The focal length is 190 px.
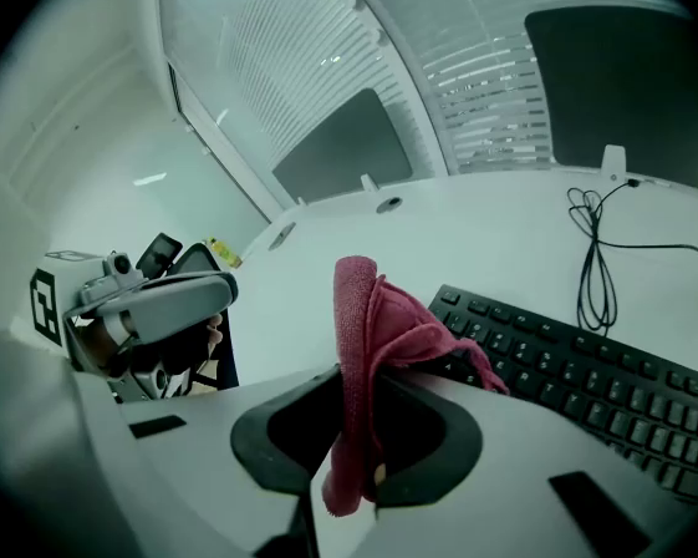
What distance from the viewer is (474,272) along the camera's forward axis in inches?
7.52

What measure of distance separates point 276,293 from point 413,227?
34.4cm

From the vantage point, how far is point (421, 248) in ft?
0.880

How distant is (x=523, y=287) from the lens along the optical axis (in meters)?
0.145

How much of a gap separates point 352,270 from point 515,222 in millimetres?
246

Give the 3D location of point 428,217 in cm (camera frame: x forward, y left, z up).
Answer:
(30.8, -14.2, 11.0)

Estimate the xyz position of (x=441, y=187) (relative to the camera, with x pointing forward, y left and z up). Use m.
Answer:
(0.355, -0.199, 0.199)

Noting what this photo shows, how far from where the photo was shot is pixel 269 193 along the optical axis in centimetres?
129.0

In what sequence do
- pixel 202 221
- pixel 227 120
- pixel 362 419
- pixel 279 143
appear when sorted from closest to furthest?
pixel 362 419 → pixel 279 143 → pixel 227 120 → pixel 202 221

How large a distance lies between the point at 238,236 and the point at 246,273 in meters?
1.558

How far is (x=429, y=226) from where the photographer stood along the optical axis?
291 mm

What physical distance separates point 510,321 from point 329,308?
240 millimetres

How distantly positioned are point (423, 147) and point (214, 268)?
3.881ft

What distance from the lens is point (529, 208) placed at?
19.1 cm

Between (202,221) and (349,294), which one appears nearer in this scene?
(349,294)

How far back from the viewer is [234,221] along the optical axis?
1904 millimetres

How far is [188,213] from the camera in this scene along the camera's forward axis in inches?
62.57

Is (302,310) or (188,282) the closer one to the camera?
(188,282)

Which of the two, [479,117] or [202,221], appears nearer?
[479,117]

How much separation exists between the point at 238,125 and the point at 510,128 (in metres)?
1.240

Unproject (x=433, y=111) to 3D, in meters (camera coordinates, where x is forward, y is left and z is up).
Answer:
(0.285, -0.170, 0.345)

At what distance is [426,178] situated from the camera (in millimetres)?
422

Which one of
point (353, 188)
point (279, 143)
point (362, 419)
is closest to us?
point (362, 419)
